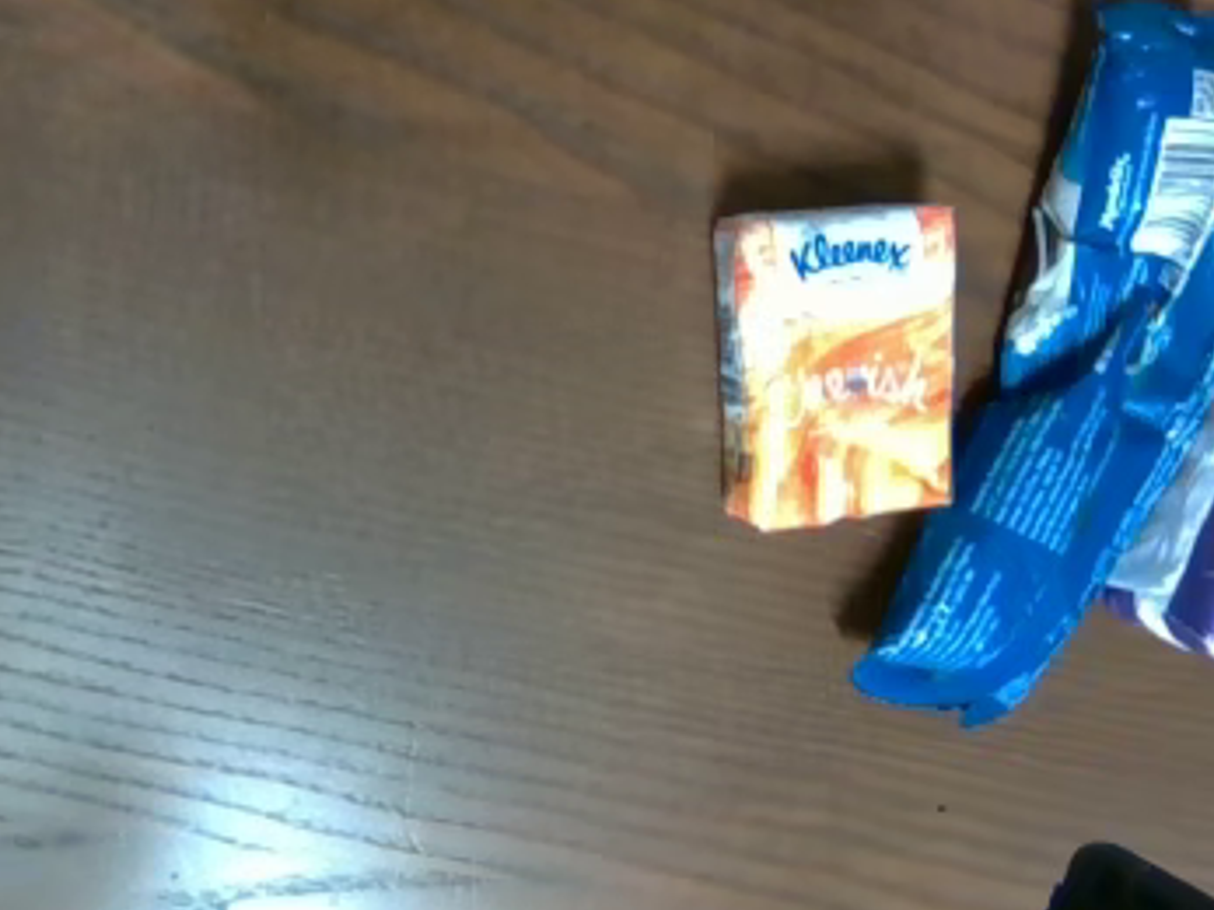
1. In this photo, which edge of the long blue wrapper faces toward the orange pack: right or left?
left
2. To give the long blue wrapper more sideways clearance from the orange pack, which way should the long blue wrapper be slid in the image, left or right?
right
